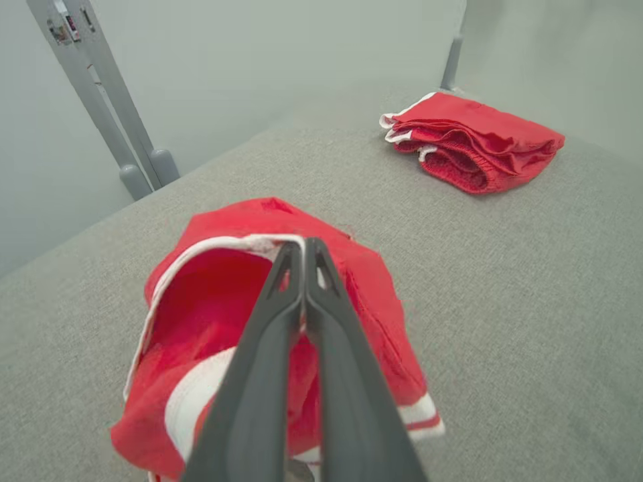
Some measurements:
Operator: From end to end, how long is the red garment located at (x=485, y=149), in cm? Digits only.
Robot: 18.7
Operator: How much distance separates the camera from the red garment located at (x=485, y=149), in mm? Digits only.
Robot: 328
